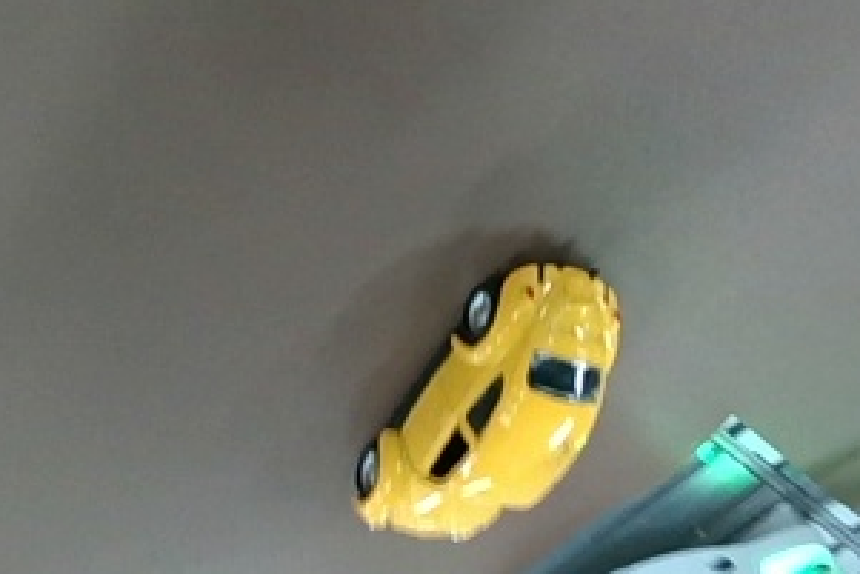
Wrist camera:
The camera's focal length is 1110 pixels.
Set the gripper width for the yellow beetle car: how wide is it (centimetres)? 5.1 cm
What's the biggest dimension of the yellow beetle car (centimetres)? 10.0 cm
